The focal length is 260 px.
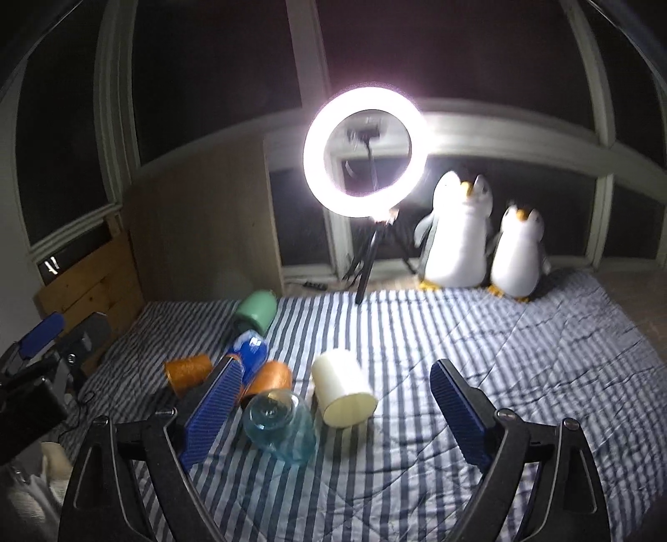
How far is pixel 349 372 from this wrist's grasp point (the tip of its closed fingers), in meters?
0.22

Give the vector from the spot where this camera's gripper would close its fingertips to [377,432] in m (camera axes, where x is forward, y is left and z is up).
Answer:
(0.180, -0.057, -0.161)

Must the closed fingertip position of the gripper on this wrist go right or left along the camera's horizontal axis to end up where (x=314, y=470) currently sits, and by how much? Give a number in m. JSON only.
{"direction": "left", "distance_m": 0.027}

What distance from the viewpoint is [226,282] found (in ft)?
2.14

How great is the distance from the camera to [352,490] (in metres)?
0.24

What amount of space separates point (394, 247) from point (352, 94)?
17.51 inches

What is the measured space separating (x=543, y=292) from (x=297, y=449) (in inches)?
24.29

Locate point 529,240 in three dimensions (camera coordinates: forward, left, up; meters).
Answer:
(0.433, -0.422, 0.104)

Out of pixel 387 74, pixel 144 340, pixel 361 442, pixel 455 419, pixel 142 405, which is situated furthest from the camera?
pixel 144 340

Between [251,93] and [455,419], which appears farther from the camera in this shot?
[251,93]

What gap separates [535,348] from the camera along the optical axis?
0.36 meters

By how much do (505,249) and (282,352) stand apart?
0.53 meters

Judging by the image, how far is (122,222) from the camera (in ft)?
2.16

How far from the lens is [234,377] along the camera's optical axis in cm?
11.1

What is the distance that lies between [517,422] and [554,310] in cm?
55.5

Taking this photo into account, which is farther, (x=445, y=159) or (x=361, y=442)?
(x=445, y=159)

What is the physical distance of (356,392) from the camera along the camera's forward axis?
11.70 inches

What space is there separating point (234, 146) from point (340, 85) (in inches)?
11.93

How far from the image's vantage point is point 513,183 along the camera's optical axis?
537mm

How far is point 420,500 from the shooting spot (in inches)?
8.37

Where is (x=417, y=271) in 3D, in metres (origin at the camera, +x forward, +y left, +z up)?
(0.676, -0.224, 0.046)

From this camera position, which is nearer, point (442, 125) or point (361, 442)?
point (361, 442)

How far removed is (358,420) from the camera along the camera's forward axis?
325 millimetres

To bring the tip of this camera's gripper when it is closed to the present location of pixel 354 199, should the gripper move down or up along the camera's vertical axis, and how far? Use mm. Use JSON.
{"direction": "up", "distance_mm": 214}

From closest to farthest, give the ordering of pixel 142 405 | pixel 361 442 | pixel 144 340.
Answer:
pixel 361 442, pixel 142 405, pixel 144 340

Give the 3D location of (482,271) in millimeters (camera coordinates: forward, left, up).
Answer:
(551, -360, 41)

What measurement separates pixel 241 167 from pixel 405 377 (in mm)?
578
